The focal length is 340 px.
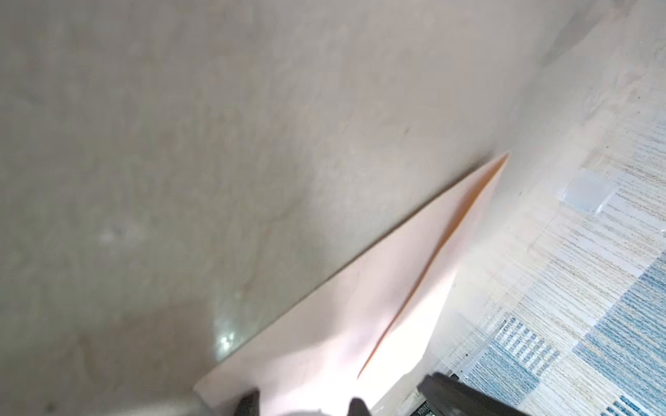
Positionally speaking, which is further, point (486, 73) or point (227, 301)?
point (486, 73)

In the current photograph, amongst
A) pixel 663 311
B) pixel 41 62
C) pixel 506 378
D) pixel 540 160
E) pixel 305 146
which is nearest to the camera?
pixel 41 62

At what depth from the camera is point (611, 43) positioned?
0.490 ft

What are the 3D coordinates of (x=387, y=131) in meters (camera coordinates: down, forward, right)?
(-0.014, 0.072, 0.010)

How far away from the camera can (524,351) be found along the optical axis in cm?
69.2

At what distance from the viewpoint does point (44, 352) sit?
0.043 metres

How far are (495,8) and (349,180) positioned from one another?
0.148ft

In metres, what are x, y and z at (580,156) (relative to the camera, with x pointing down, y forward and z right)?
(-0.030, 0.241, 0.159)

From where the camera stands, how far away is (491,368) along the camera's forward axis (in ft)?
2.419

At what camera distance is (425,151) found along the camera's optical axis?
88 mm

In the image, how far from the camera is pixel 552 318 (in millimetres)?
656

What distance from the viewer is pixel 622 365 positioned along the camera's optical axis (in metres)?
0.596

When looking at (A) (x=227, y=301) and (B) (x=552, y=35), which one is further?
(B) (x=552, y=35)

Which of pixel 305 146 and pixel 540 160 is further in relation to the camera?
pixel 540 160

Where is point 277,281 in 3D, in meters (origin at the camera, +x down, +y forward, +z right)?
(0.015, 0.072, -0.012)

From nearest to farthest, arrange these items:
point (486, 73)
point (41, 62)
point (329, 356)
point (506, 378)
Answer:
point (41, 62) → point (486, 73) → point (329, 356) → point (506, 378)

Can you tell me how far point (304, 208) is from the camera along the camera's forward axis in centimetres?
6.6

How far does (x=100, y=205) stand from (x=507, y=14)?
86 mm

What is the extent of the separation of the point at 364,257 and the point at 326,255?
0.018m

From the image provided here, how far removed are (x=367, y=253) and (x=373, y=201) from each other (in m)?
0.018

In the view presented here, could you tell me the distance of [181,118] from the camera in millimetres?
41

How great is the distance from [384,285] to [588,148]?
0.208 metres

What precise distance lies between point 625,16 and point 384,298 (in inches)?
5.25
